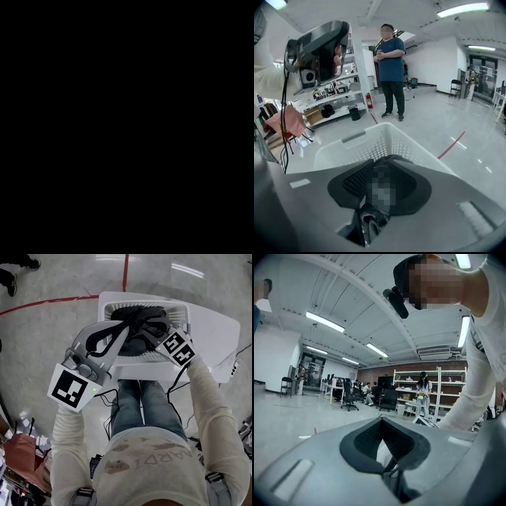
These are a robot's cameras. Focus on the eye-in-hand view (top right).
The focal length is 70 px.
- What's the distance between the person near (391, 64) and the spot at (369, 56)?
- 3.71 m
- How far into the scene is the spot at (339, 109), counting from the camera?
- 2.12 m
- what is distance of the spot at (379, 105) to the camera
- 2.41 m
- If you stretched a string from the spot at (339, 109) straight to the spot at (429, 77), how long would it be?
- 4.63 m
